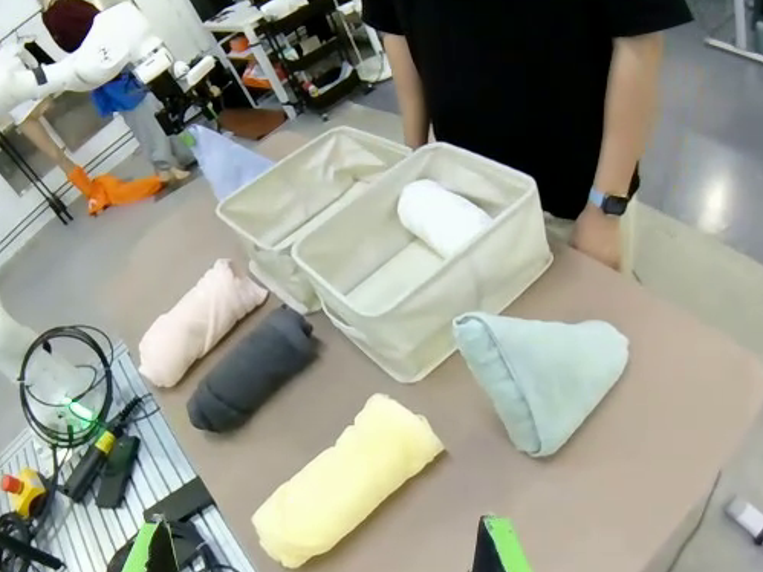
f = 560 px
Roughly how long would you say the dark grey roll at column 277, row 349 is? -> 21.4 centimetres
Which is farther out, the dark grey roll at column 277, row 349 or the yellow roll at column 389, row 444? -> the dark grey roll
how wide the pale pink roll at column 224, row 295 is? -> 8.8 centimetres
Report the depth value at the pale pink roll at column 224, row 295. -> 85.9 centimetres
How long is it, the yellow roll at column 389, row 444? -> 21.9 centimetres
